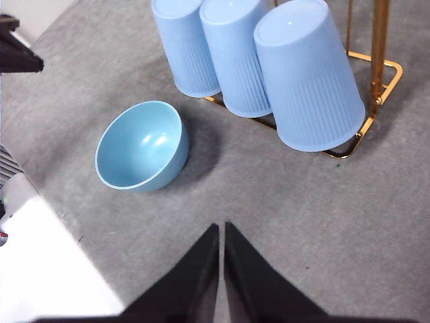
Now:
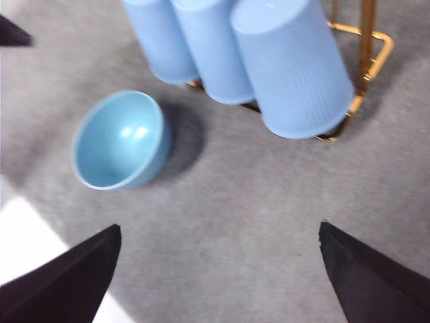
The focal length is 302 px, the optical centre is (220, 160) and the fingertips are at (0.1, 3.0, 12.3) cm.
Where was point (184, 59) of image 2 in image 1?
[207, 73]
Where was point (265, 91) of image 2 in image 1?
[281, 103]
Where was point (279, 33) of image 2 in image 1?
[297, 47]
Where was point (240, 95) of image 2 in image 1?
[258, 109]
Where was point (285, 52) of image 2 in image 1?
[302, 65]
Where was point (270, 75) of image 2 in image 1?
[287, 87]
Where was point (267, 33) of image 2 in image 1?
[286, 46]
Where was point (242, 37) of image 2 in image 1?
[262, 49]
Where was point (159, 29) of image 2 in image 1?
[185, 43]
